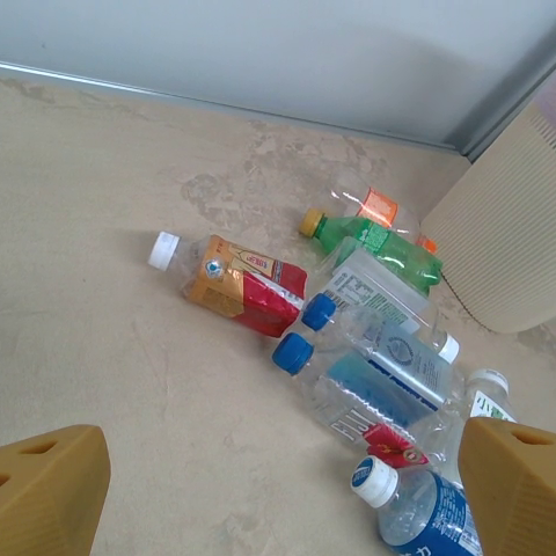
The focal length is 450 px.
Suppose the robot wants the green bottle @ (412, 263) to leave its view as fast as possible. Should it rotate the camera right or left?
left
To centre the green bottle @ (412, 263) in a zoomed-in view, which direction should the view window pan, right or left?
right
